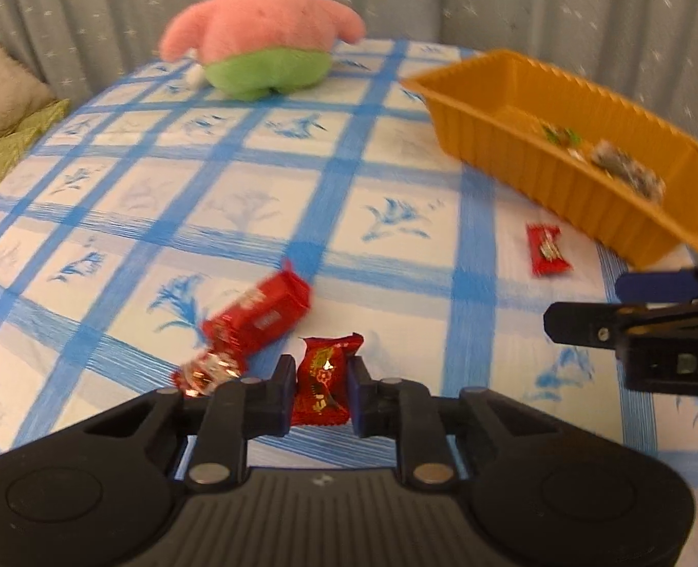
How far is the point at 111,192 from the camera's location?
31.2cm

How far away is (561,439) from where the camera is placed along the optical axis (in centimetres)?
6.6

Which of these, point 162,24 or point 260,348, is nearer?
point 260,348

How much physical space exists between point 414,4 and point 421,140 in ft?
1.272

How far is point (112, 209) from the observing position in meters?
0.296

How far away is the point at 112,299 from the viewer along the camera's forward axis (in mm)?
233

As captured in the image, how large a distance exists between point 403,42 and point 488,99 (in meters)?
0.315

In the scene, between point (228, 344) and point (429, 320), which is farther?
point (429, 320)

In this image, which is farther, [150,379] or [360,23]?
[360,23]

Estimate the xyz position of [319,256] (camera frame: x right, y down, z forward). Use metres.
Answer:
(-0.020, -0.018, 0.255)

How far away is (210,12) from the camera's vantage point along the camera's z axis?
32.1cm

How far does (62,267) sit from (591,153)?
49.5cm

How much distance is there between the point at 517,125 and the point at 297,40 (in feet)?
0.844

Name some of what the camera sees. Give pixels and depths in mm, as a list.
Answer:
- tray (590, 191): 223 mm
- long red wrapper (256, 322): 195 mm

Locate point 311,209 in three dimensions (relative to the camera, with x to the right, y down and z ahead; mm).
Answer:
(-28, -56, 285)

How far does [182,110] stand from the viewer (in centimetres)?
41.3

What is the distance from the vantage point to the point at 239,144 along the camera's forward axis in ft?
1.139

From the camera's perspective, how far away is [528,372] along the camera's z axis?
0.196m
